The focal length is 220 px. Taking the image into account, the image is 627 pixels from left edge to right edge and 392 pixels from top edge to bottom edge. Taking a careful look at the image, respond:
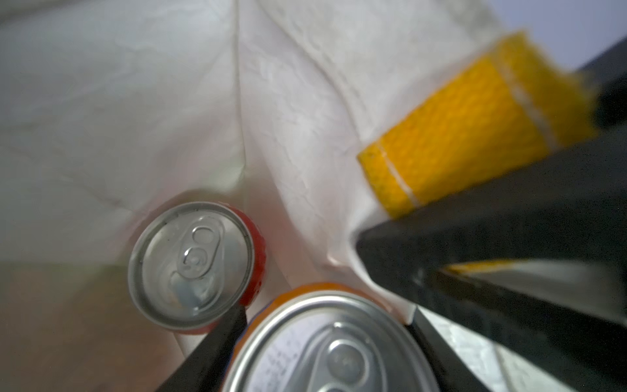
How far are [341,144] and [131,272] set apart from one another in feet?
0.370

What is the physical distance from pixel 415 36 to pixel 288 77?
0.109 ft

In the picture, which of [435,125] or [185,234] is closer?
[435,125]

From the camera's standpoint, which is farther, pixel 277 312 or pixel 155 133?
pixel 155 133

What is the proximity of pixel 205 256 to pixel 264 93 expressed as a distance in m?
0.078

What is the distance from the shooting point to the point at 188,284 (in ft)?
0.343

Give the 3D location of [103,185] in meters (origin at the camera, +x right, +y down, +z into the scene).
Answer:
(-0.096, -0.003, 0.098)

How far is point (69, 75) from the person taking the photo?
63mm

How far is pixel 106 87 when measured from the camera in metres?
0.070

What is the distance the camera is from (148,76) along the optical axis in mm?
74

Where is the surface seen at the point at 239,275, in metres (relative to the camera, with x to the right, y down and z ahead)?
(-0.038, 0.038, 0.108)

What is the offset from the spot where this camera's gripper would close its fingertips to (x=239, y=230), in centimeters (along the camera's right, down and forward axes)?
(-3.8, -3.3, 1.5)

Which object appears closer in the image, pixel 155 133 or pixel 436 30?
pixel 436 30

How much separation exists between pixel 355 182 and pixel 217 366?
0.241 ft

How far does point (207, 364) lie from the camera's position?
0.226ft

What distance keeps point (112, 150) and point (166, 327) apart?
74 millimetres

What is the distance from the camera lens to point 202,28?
6.8cm

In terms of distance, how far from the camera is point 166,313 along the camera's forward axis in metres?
0.101

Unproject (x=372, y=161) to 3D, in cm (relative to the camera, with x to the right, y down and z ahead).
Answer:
(1.3, -0.7, 5.2)

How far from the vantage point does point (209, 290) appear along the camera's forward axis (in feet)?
0.344

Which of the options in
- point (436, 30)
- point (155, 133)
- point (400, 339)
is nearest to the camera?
point (436, 30)

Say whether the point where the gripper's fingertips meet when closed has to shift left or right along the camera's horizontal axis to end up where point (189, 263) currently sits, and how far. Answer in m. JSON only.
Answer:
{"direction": "left", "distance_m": 0.060}

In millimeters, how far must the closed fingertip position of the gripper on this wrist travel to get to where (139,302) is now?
79

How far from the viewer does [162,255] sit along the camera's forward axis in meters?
0.106

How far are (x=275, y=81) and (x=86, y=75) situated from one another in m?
0.056

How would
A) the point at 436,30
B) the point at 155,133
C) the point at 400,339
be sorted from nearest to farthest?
the point at 436,30 < the point at 400,339 < the point at 155,133
